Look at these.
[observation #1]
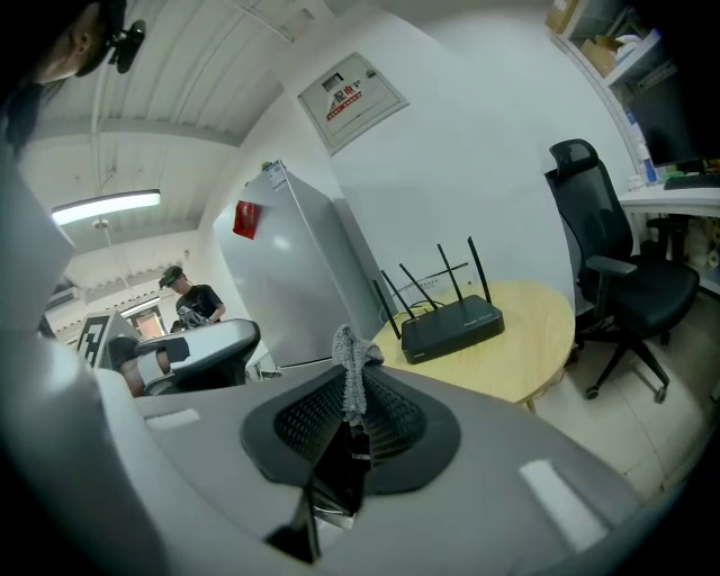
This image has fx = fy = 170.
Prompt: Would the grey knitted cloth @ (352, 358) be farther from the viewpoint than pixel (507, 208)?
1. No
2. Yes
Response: 1

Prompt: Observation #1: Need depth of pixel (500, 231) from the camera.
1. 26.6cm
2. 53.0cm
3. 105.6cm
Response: 2

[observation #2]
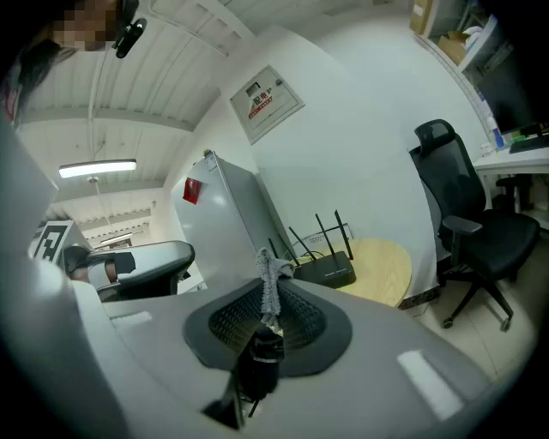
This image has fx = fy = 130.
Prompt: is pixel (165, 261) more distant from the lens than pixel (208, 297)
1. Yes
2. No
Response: 1

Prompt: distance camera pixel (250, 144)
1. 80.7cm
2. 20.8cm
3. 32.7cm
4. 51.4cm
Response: 1

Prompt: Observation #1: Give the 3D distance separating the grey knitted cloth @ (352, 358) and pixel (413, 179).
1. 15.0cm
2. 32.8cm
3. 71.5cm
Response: 3

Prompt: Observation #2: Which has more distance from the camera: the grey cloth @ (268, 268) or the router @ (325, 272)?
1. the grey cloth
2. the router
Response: 2

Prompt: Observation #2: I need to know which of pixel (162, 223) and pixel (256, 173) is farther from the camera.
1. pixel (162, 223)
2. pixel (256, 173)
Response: 1

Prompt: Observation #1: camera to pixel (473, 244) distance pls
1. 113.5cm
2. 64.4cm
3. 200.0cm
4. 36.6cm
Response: 4

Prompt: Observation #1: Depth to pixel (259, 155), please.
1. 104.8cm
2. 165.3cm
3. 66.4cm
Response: 1

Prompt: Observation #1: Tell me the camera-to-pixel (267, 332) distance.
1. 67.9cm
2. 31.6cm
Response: 1

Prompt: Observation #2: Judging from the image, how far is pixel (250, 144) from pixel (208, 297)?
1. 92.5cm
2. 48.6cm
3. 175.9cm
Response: 1

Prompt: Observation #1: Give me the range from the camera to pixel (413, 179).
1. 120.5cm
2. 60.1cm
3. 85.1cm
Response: 2

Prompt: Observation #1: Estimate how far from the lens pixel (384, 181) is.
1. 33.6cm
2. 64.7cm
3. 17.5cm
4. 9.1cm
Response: 2

